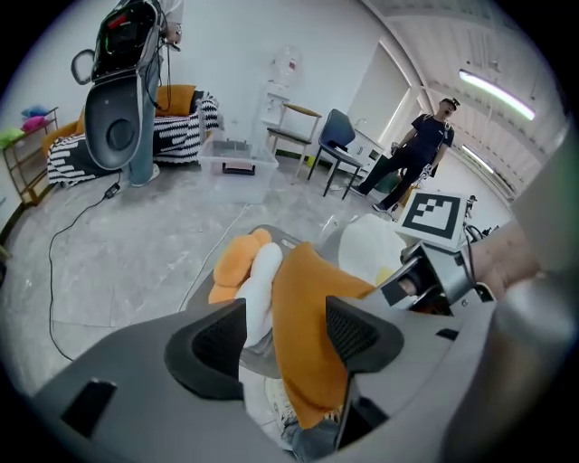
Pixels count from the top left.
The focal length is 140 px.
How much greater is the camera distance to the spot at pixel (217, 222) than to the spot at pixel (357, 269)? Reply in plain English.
The front-to-back separation from the spot at pixel (357, 269) back to the spot at pixel (217, 222) is 21.2 cm.

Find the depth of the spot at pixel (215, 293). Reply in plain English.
From where the picture was taken, the spot at pixel (215, 293) is about 24.9 cm away.

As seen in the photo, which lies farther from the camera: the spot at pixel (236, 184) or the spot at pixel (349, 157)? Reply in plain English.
Between the spot at pixel (349, 157) and the spot at pixel (236, 184), the one that lies farther from the camera is the spot at pixel (349, 157).

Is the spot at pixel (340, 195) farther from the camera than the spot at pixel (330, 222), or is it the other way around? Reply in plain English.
Between the spot at pixel (340, 195) and the spot at pixel (330, 222), the object deeper in the scene is the spot at pixel (340, 195).

